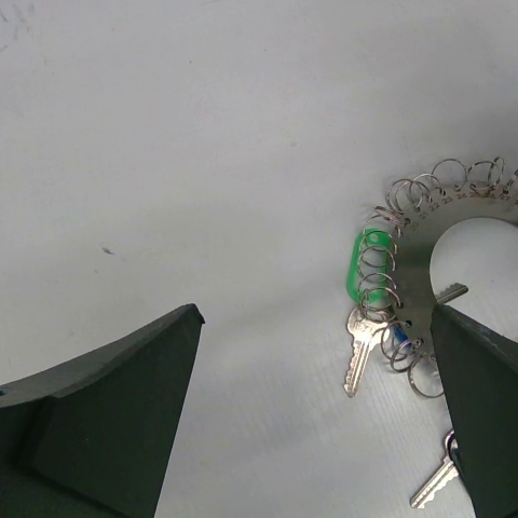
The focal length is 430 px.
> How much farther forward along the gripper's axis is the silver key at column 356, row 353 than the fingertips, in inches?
1 in
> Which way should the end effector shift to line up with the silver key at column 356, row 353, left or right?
right
